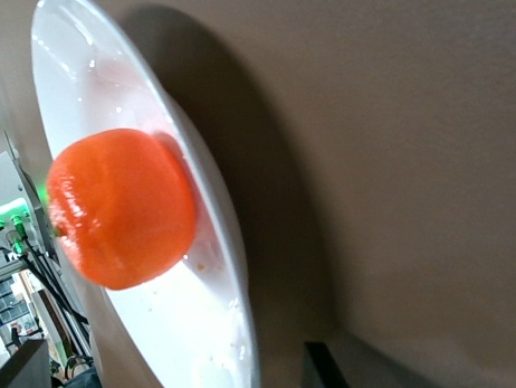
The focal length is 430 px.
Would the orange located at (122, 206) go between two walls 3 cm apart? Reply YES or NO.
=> NO
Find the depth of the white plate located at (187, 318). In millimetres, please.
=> 241 mm
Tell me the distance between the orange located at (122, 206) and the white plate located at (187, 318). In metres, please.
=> 0.096 m
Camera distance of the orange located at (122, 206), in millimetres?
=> 173 mm
